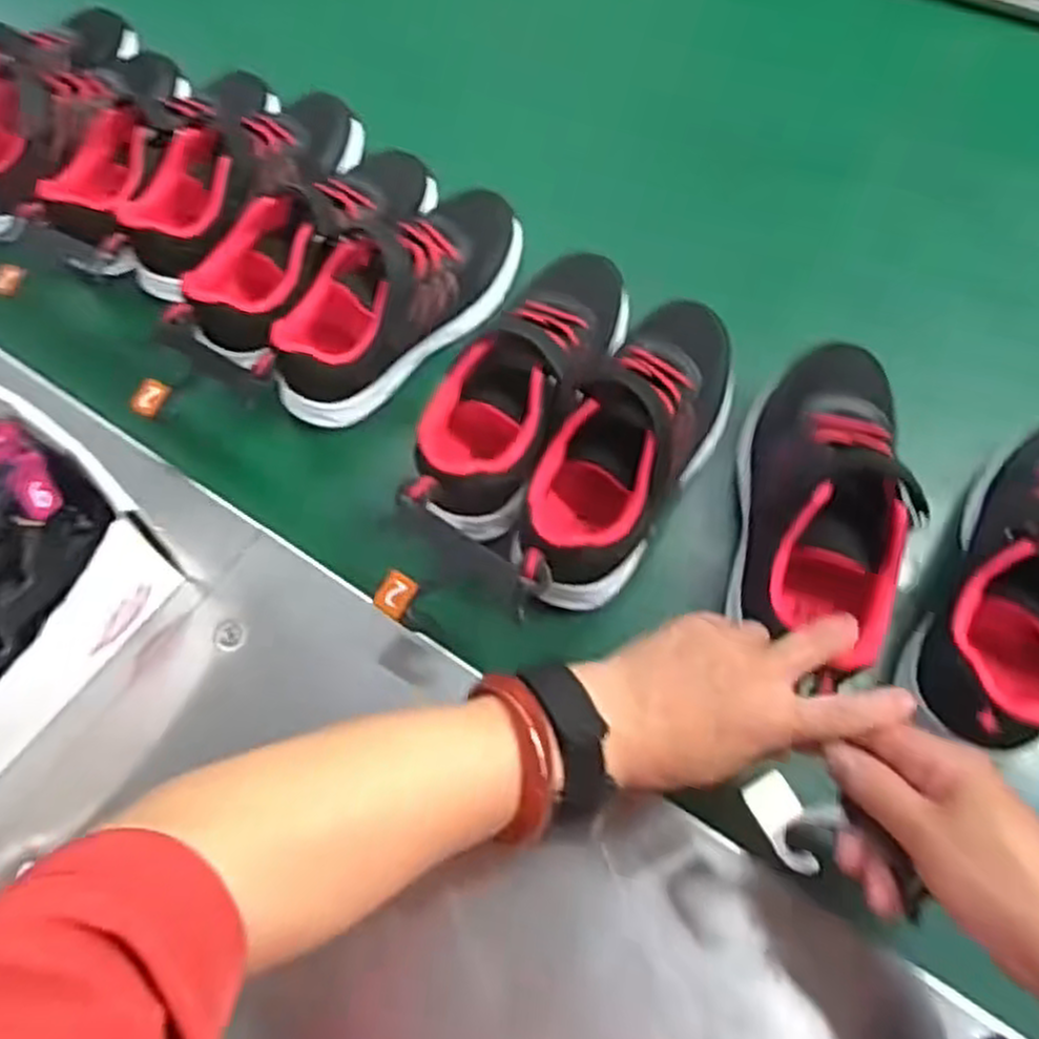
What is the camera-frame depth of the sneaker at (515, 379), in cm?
54.4
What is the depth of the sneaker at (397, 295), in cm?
59.9
